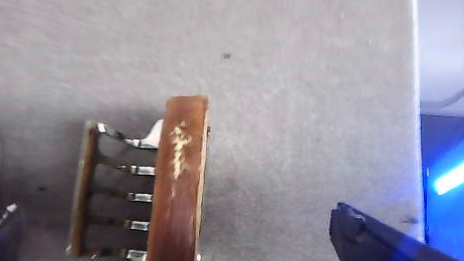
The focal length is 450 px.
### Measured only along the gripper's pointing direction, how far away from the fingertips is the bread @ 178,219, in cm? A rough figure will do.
3 centimeters

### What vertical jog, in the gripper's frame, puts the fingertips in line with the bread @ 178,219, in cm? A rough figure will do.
Down 2 centimeters

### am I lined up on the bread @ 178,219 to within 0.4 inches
No

